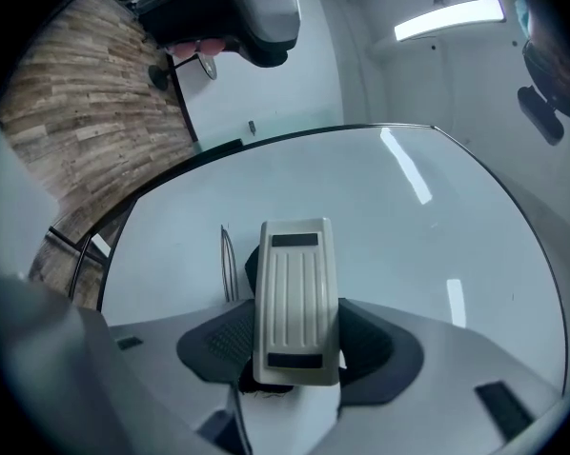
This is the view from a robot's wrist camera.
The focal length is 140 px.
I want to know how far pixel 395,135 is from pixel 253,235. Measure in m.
approx. 0.35m
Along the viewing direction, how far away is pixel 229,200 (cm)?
approx. 19cm
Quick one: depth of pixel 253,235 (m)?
approx. 0.15m
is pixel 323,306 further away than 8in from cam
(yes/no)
no
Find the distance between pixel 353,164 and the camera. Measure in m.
approx. 0.19m
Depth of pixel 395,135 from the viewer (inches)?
approx. 9in
